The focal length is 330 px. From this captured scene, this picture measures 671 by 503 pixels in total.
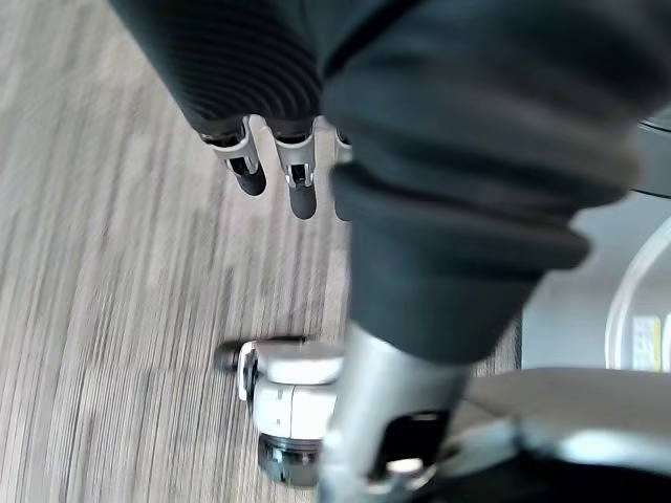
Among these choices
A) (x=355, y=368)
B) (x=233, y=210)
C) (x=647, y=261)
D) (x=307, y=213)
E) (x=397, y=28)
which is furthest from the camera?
(x=233, y=210)

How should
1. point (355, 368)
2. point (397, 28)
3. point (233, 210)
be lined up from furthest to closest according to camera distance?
point (233, 210)
point (355, 368)
point (397, 28)

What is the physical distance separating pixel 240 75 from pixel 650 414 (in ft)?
0.511

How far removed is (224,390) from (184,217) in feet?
0.929

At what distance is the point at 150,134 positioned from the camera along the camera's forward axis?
1.722ft

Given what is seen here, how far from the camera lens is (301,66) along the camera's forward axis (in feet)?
0.249

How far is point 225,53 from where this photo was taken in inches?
2.84

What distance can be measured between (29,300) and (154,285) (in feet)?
0.581

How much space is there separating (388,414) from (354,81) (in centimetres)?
7.5

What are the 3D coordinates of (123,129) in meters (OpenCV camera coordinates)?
(-0.347, -0.222, 0.519)

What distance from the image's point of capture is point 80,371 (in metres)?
0.497

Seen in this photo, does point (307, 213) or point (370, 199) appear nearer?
point (370, 199)

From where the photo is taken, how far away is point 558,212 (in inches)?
2.49

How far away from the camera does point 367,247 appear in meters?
0.072

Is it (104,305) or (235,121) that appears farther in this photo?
(104,305)

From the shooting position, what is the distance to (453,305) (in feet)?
0.228

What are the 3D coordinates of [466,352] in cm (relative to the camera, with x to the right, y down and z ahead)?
(2.8, 1.9, 7.4)

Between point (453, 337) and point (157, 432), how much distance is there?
0.578 m

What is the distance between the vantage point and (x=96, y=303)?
19.91 inches

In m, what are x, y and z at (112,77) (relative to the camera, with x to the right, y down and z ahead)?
(-0.366, -0.307, 0.521)

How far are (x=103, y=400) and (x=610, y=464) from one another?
2.021 feet

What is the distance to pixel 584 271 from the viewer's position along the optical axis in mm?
480

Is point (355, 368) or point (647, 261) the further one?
point (647, 261)
